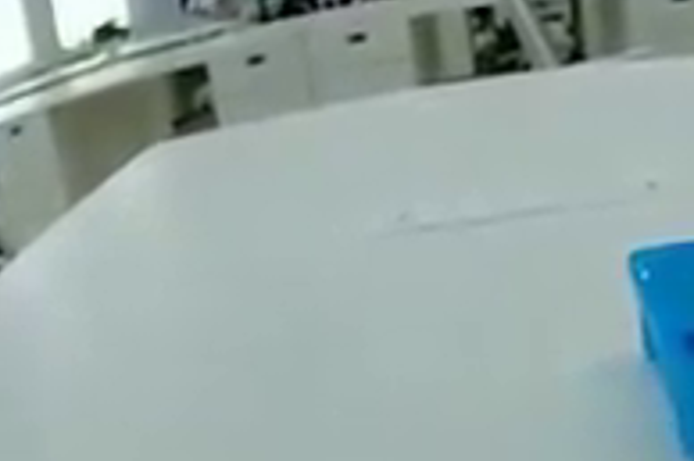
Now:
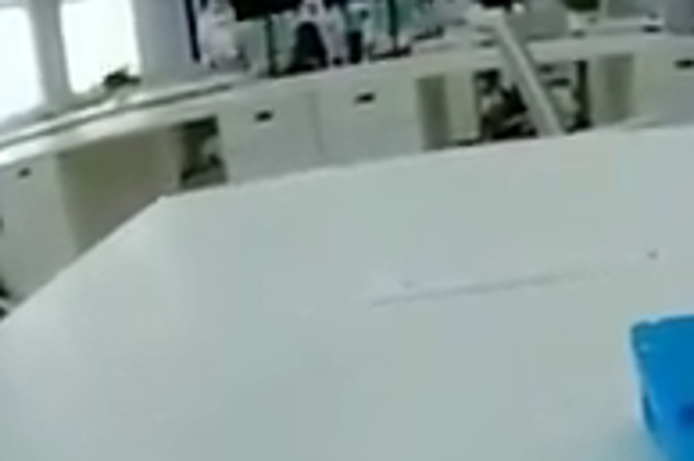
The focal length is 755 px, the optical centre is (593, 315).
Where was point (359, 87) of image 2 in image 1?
[351, 28]
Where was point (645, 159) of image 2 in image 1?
[642, 90]
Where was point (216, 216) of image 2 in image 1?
[210, 161]
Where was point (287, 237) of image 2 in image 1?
[282, 178]
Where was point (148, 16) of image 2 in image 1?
out of view
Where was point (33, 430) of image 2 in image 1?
[31, 385]
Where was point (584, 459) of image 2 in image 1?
[585, 390]
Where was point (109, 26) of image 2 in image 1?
out of view
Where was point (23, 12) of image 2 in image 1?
out of view
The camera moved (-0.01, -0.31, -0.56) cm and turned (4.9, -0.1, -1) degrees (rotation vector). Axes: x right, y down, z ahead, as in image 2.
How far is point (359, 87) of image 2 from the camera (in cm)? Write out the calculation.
In image 1: (351, 28)
Lens distortion: too large to triangulate
Estimated depth ≈ 255.1 cm
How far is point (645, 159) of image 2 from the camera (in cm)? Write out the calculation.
In image 1: (642, 90)
Lens distortion: too large to triangulate
Estimated depth ≈ 94.8 cm
